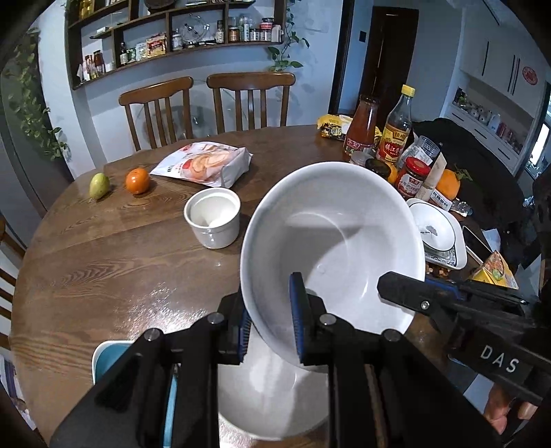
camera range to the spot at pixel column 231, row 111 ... 1272 mm.
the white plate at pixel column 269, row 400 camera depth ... 179 mm.
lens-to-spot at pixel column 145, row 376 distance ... 44 mm.
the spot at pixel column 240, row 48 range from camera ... 953 mm.
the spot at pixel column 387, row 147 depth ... 439 mm.
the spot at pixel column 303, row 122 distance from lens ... 1522 mm.
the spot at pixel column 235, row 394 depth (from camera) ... 182 mm.
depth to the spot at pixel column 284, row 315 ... 122 mm.
